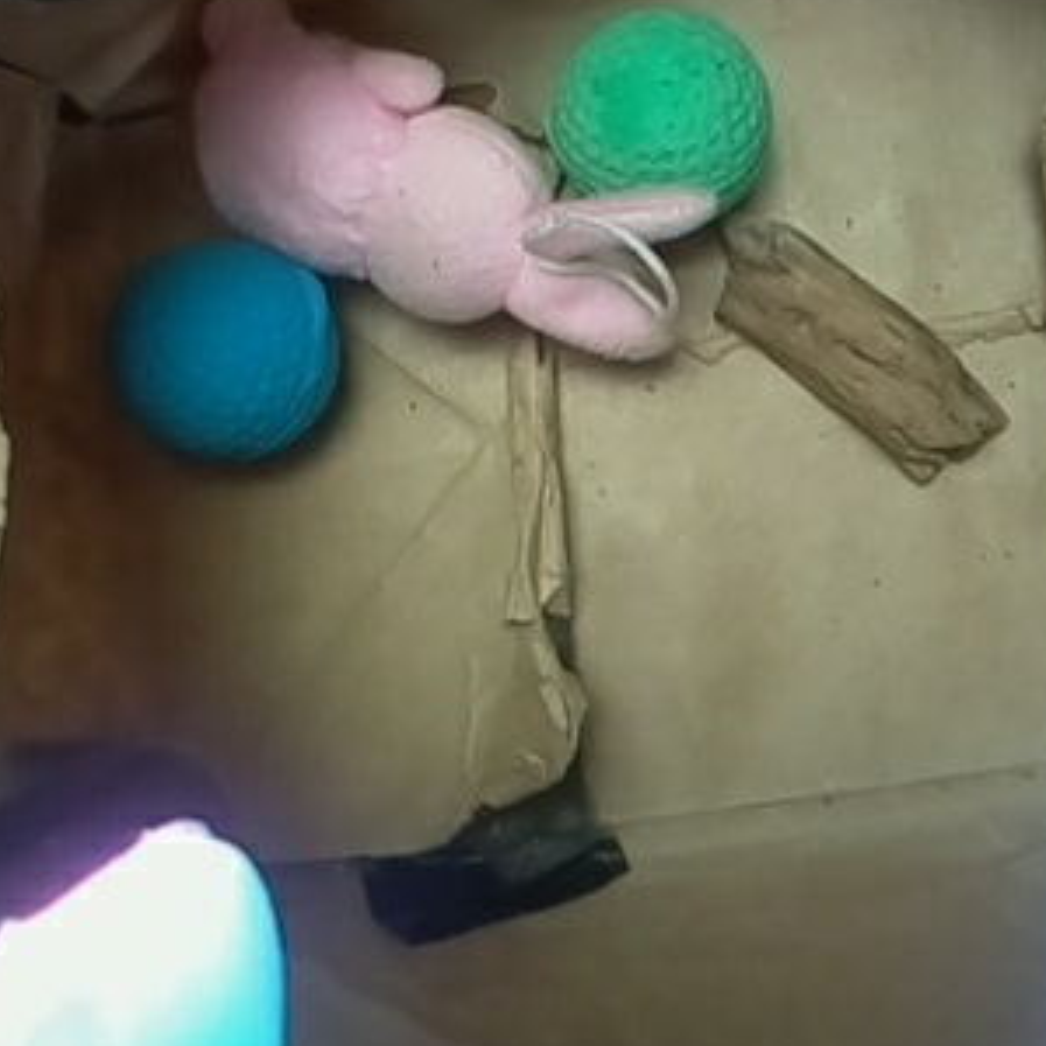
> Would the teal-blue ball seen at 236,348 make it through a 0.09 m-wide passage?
yes
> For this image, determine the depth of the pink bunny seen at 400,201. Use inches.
about 7.6 in
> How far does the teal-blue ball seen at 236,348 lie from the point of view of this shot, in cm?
about 19.9 cm
